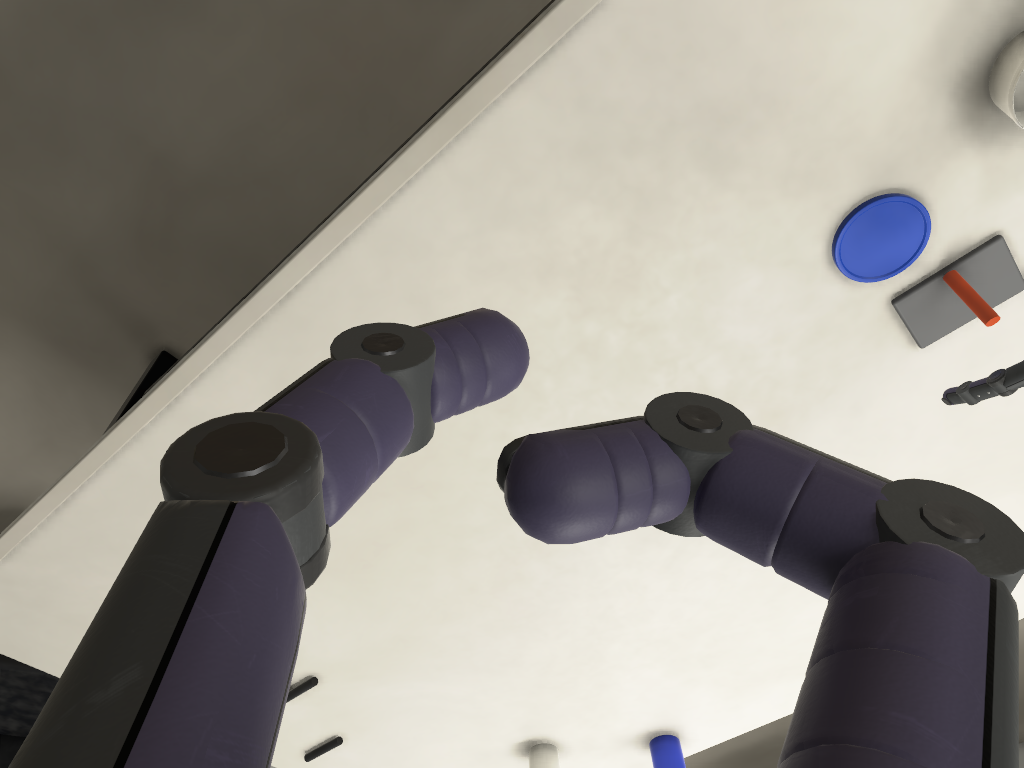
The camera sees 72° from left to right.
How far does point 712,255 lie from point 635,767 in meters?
1.212

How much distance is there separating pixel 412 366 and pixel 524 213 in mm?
671

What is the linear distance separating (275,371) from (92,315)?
1056 millimetres

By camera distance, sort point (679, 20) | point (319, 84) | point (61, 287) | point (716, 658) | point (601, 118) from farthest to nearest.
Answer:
point (61, 287) → point (319, 84) → point (716, 658) → point (601, 118) → point (679, 20)

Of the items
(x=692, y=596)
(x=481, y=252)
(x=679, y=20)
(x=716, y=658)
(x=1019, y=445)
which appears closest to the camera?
(x=679, y=20)

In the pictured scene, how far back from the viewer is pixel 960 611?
7.4 centimetres

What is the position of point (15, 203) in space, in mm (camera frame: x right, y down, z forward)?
(-1048, -381, 1486)

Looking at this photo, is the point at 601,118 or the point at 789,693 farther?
the point at 789,693

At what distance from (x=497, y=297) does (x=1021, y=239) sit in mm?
598

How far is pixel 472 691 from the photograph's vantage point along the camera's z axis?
1316 millimetres

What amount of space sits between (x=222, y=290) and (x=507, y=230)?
1.085m

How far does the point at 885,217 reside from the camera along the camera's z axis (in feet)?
2.518

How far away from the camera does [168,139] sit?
1.419 metres

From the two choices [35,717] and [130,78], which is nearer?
[130,78]

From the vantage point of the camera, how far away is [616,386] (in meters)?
0.901

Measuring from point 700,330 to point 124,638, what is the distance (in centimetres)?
83.9

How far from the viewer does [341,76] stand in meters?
1.360

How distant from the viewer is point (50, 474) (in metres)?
1.944

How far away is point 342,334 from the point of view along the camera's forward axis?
119mm

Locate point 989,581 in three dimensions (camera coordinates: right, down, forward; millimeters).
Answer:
(54, 22, 80)

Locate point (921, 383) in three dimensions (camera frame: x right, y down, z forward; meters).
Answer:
(0.533, -0.001, 0.916)

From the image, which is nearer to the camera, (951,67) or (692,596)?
(951,67)

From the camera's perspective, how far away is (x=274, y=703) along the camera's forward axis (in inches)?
2.68
